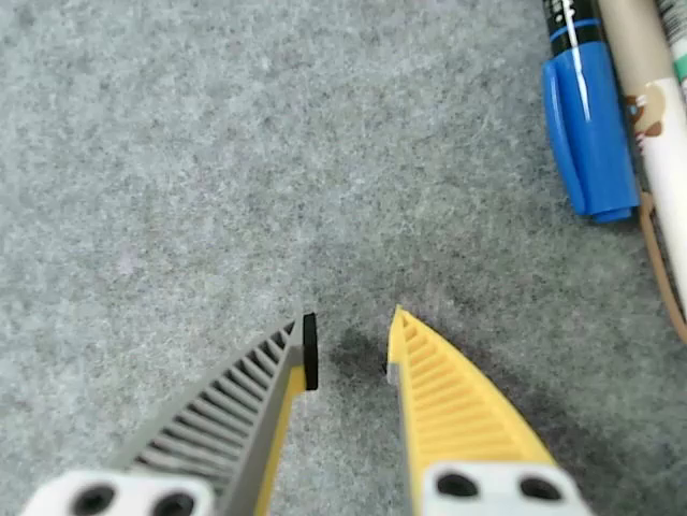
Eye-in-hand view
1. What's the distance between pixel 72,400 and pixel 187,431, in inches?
3.2 in
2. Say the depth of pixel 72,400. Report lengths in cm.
14.5 cm
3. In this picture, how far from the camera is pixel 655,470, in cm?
11.5 cm
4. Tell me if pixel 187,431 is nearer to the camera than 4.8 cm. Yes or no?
no
